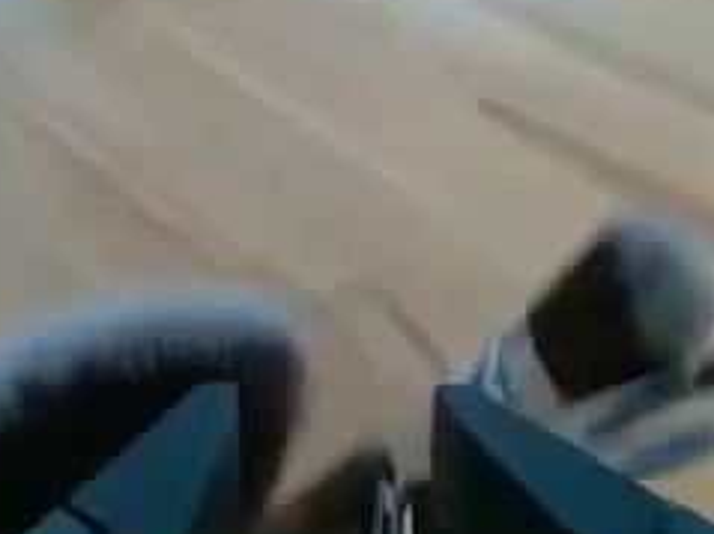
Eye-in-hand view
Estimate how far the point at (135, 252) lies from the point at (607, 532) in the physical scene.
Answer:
9.8in.
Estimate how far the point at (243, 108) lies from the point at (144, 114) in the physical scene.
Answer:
1.5in.
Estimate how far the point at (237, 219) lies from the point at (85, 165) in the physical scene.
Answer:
2.6in.
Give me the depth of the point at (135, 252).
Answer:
12.0in.
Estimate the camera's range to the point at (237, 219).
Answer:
12.2in.
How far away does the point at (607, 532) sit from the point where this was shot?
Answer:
2.9in.
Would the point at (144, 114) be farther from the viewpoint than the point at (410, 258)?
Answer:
Yes.
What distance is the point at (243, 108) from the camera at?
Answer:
13.6in.
